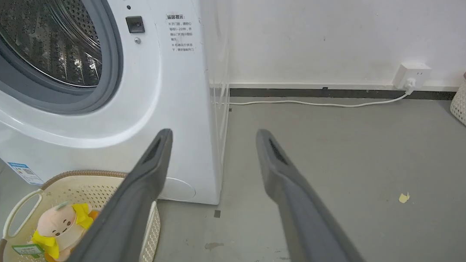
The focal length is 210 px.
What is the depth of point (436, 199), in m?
0.532
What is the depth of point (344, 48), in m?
0.747
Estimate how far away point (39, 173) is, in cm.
58.8
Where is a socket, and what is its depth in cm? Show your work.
Location: (415, 70)
Endpoints: (395, 75), (429, 76)
Size in pixels = √((429 − 395)² + (76 − 75)²) = 34 px
Real size ≈ 11.5 cm
Distance from the camera = focal length × real size ÷ size in pixels = 210 × 11.5 ÷ 34 = 71.0 cm
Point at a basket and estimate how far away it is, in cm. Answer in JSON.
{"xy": [79, 186], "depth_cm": 54.4}
